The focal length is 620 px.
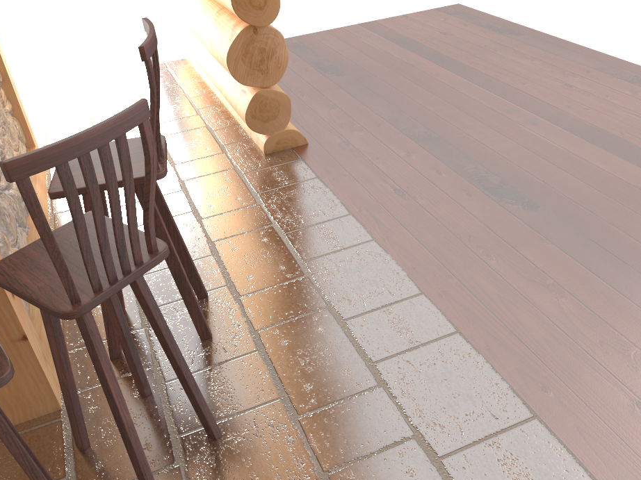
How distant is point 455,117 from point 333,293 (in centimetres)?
217

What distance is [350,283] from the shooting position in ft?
9.91

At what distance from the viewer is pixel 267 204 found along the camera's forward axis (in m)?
3.73

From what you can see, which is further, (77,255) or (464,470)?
(464,470)

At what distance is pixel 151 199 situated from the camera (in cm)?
175

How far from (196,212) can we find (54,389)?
1484 mm

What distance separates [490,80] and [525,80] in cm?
28

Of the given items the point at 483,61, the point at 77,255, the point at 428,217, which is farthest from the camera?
the point at 483,61

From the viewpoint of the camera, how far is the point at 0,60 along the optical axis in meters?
3.92

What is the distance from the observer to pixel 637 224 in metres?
3.21

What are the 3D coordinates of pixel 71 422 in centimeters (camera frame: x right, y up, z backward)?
(-90, -66, -226)

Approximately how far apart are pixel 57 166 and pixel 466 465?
161cm

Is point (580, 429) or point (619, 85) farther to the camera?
point (619, 85)

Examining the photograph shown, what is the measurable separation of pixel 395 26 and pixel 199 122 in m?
2.85

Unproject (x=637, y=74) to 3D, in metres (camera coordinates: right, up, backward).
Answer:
(2.55, 1.33, -4.92)

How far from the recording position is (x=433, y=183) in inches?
148

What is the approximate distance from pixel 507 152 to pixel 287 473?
267 cm

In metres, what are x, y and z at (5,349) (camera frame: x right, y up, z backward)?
(-1.16, -0.40, -2.28)

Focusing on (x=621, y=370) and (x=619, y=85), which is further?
(x=619, y=85)

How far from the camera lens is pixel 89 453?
7.60ft

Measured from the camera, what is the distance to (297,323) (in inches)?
111

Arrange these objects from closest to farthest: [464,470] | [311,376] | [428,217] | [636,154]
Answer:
1. [464,470]
2. [311,376]
3. [428,217]
4. [636,154]

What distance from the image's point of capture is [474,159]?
3969 millimetres
